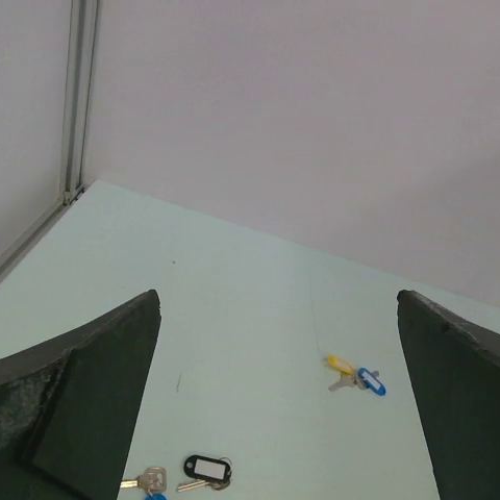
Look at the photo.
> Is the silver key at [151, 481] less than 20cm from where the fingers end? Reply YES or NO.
NO
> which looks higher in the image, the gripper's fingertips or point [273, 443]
the gripper's fingertips
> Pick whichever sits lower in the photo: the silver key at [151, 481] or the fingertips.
the silver key at [151, 481]
